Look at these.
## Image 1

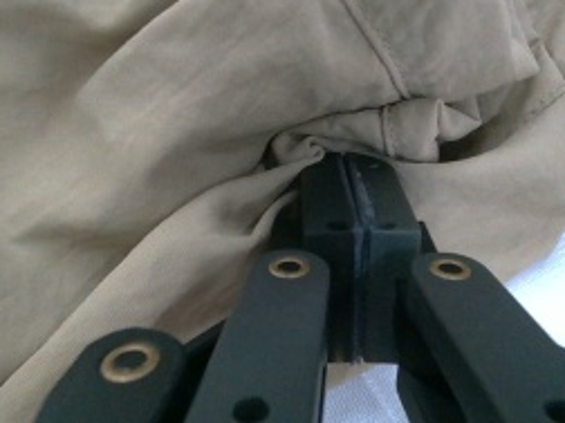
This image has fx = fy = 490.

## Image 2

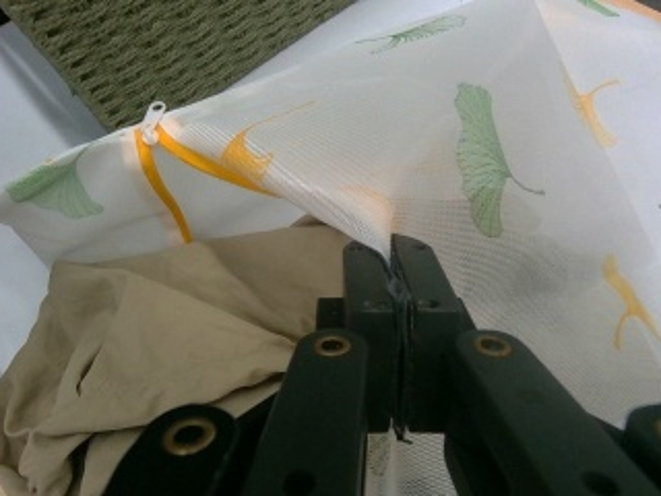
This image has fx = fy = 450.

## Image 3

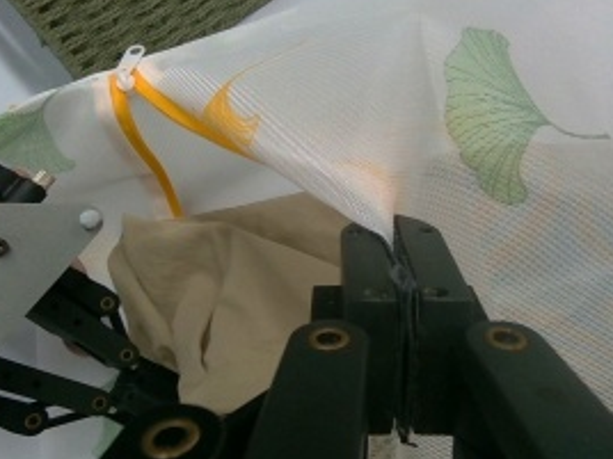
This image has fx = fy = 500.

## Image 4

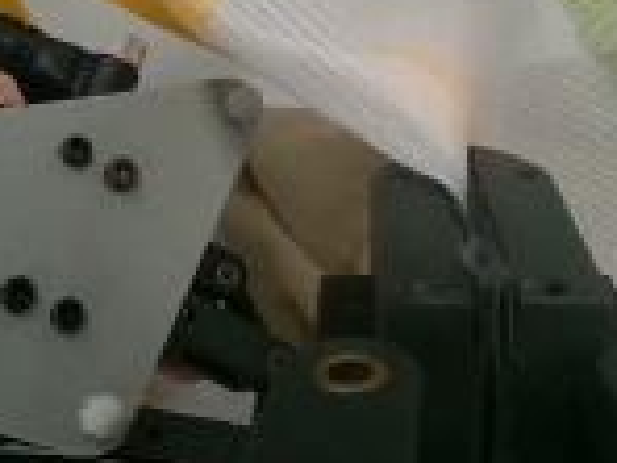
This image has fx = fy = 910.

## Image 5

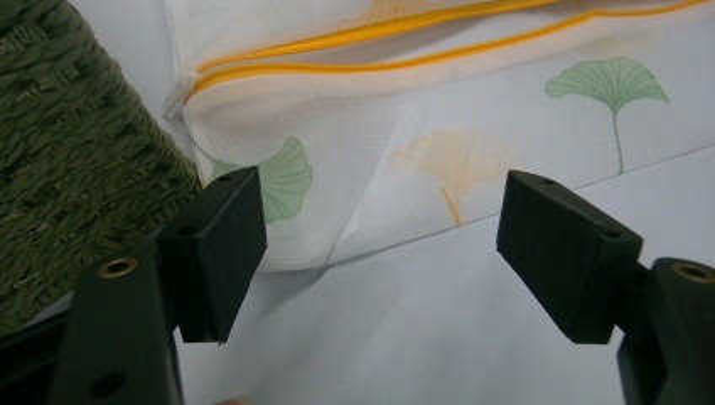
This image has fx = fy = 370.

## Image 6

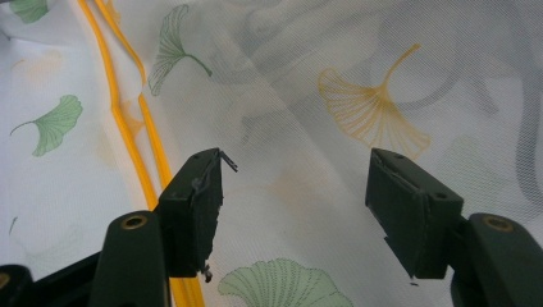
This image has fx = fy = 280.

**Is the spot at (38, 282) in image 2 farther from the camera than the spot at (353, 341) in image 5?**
yes

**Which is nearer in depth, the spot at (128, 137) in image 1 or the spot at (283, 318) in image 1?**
the spot at (283, 318) in image 1

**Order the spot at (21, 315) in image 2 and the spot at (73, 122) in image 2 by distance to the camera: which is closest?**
the spot at (21, 315) in image 2

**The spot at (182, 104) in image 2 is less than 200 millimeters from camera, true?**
no

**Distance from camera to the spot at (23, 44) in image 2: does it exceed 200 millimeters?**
yes

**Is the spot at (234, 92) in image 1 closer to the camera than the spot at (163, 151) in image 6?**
yes

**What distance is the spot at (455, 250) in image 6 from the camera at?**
approximately 68 millimeters

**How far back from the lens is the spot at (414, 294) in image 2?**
approximately 86 millimeters

